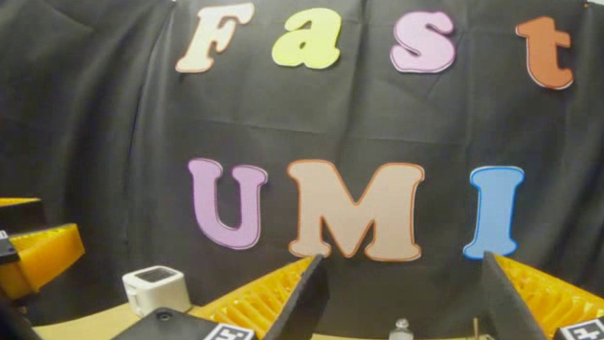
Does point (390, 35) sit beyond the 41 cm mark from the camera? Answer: yep
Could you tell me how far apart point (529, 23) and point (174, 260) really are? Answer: 153.6 cm
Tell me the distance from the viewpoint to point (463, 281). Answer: 73.8 cm
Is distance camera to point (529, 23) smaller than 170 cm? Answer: yep
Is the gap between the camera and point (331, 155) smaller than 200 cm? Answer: yep
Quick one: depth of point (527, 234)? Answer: 67.7 cm
